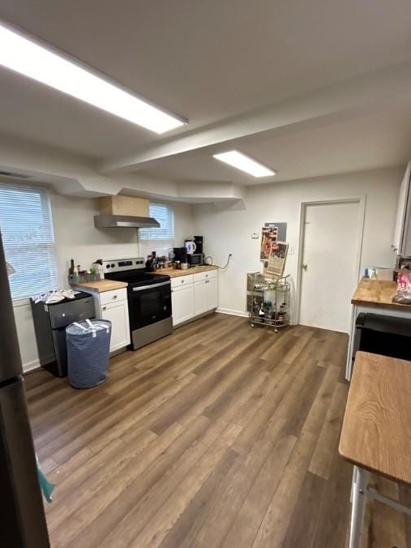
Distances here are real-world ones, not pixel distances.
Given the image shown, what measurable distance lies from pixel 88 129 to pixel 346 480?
3.11m

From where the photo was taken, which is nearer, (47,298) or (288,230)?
(47,298)

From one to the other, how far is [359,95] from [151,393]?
2.78 meters

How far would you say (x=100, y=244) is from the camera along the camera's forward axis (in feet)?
11.7

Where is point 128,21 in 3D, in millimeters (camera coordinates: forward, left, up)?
(1073, 318, 1045)

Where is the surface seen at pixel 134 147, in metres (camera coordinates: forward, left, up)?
(2.50, 0.69, 1.24)

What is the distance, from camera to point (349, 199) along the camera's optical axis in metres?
3.60

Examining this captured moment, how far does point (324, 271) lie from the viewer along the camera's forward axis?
3948 millimetres

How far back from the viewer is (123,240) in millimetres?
3873

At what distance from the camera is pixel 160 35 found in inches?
45.0

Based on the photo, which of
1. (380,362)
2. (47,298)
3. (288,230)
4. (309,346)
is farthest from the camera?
(288,230)

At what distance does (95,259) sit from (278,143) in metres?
2.70

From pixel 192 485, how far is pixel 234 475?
0.90 ft

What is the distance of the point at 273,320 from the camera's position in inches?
163

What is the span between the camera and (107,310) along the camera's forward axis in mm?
3005

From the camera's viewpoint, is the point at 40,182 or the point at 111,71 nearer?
the point at 111,71

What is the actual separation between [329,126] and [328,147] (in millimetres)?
501

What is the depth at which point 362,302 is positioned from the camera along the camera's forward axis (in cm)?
230

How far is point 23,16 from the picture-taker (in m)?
1.05

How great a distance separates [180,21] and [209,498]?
7.88 feet

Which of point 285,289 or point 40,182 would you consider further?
point 285,289

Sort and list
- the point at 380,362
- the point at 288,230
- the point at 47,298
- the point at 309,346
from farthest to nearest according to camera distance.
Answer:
the point at 288,230, the point at 309,346, the point at 47,298, the point at 380,362

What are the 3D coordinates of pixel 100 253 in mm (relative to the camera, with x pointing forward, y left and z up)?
(3587, 1477, 285)
